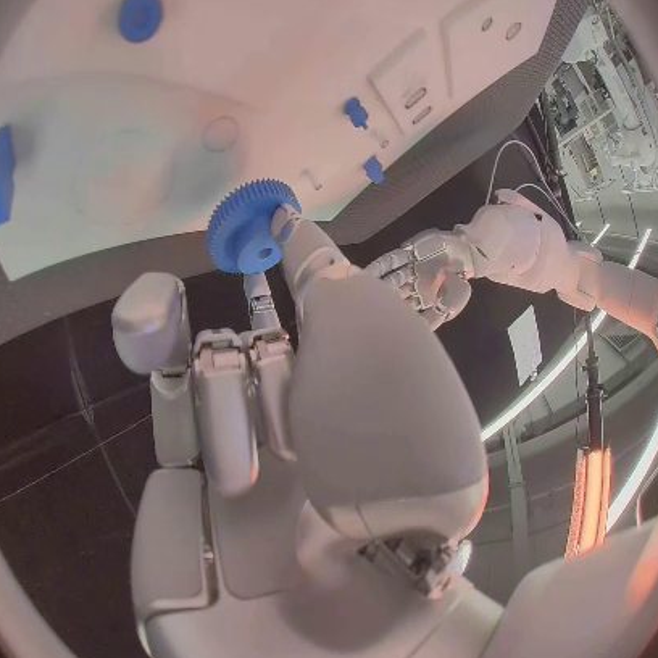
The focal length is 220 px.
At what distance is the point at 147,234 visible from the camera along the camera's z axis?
0.13 m

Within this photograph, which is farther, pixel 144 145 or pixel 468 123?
pixel 468 123

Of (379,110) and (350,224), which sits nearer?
(379,110)

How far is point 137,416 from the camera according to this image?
0.50 metres

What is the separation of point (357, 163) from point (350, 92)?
10.8cm

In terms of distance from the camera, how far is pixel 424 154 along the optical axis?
29.8cm

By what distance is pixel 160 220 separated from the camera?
0.13m

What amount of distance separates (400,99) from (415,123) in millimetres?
57

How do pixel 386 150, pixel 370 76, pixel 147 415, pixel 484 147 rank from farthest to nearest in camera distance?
pixel 147 415 → pixel 484 147 → pixel 386 150 → pixel 370 76

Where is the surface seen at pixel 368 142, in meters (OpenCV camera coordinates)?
(0.045, -0.160, 0.199)

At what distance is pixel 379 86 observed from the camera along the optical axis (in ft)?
0.39

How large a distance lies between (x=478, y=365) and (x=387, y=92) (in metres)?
1.15

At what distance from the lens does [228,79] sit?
0.223ft

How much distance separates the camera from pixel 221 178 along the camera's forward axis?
0.13 meters

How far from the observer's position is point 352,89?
0.395 feet

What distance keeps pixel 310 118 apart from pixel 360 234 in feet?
1.59

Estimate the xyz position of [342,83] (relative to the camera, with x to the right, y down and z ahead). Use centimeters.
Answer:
(1.1, -13.6, 11.2)
